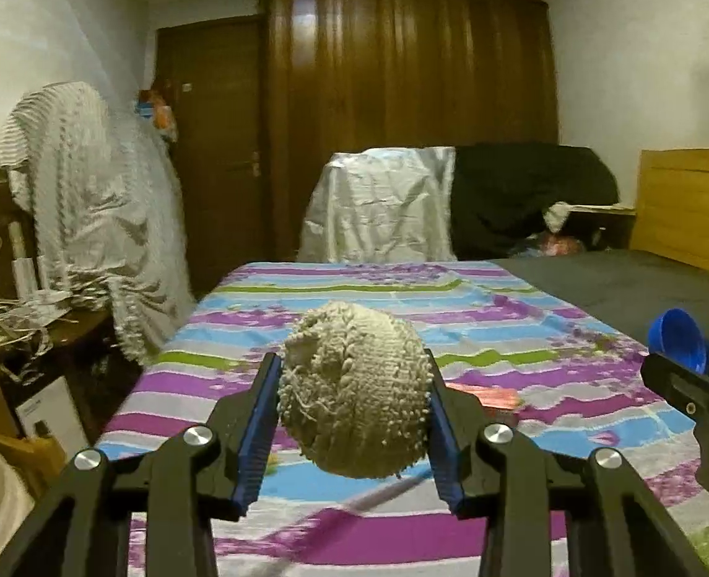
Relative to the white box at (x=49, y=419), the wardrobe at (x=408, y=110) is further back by 128 centimetres.
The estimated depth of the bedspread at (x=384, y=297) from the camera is 101 centimetres.
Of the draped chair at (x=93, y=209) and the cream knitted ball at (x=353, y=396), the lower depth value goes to the cream knitted ball.
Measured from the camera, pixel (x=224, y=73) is 232 centimetres away.
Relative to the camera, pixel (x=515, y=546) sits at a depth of 5 centimetres.
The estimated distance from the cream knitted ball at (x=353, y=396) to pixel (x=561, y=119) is 279 centimetres.
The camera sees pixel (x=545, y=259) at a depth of 146 centimetres.
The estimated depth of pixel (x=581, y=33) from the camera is 172 centimetres.
